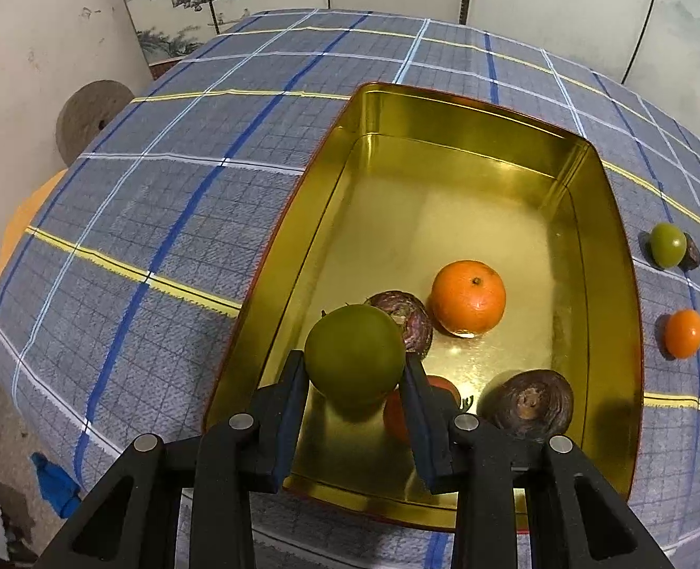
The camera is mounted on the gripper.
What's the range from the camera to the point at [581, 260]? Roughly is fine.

178 millimetres.

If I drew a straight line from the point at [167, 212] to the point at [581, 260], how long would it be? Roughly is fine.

296 millimetres.

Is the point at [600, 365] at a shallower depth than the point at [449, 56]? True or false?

True.

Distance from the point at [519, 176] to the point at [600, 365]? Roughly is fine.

150 millimetres.

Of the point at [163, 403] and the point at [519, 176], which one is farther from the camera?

The point at [519, 176].

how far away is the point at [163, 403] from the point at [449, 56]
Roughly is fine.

453 millimetres.

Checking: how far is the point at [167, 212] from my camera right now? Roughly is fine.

208 millimetres.

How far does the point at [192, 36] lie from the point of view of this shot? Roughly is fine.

959 millimetres.

